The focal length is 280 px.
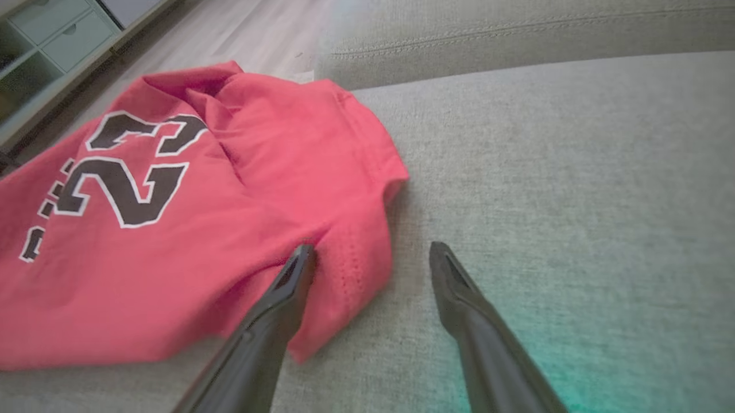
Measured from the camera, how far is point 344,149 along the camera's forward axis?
160 mm

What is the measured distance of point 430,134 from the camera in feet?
0.51

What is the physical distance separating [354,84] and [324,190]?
0.894 ft

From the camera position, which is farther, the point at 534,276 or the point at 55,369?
the point at 55,369

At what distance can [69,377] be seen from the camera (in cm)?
12.7

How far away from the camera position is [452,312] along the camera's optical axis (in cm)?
8.0

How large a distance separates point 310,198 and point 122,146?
13.7cm

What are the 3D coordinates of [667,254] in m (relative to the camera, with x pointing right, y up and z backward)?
(0.102, -0.009, -0.093)

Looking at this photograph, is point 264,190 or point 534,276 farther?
point 264,190

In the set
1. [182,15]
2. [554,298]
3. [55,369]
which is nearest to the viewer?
[554,298]

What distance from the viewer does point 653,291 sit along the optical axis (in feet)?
0.29

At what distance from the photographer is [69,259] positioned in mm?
150

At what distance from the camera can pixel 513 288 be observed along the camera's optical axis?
0.10 m

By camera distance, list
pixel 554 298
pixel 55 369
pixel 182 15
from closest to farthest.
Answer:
pixel 554 298 → pixel 55 369 → pixel 182 15

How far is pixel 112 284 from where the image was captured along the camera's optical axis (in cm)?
13.3

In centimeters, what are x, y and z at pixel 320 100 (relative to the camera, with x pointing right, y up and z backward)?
(-3.4, 9.2, -20.0)

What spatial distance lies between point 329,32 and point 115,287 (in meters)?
0.38

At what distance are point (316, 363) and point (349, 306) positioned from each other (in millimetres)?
25

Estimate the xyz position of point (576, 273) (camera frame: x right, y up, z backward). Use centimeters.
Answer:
(7.2, -1.5, -9.7)

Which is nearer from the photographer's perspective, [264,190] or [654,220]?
[654,220]

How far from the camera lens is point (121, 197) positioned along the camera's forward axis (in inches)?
6.46

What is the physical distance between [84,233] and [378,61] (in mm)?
324

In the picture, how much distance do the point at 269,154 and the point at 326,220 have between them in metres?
0.09
